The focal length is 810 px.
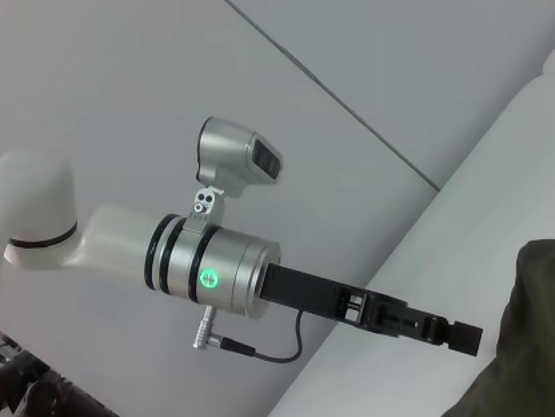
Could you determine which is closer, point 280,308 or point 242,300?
point 242,300

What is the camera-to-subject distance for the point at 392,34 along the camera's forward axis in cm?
85.9

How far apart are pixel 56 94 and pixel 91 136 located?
0.053 metres

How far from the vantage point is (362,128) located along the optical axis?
2.828 ft

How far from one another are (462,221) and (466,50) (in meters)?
0.216

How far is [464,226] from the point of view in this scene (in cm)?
75.7

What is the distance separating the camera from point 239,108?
33.00 inches

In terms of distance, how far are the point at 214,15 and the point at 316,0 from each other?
10.9 cm

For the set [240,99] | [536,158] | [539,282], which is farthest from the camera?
[240,99]

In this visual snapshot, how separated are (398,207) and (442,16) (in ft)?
0.697

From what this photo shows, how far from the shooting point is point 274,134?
2.775 ft

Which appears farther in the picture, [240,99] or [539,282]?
[240,99]

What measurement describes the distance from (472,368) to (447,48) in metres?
0.408

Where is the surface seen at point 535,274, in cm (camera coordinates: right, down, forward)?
(17.4, 4.5, 54.6)

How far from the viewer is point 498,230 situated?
696 mm

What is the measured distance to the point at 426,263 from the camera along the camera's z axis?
30.43 inches

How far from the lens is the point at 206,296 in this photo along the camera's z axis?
55.2 cm

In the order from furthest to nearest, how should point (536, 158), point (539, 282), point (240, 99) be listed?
point (240, 99), point (536, 158), point (539, 282)

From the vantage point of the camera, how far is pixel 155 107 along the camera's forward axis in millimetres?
825

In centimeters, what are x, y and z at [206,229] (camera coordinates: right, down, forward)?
(-4.9, 1.4, 56.0)

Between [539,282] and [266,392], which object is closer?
[539,282]

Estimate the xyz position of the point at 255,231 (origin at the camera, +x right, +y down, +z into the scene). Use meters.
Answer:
(-0.023, 0.025, 0.854)

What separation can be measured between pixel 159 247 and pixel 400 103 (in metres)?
0.403
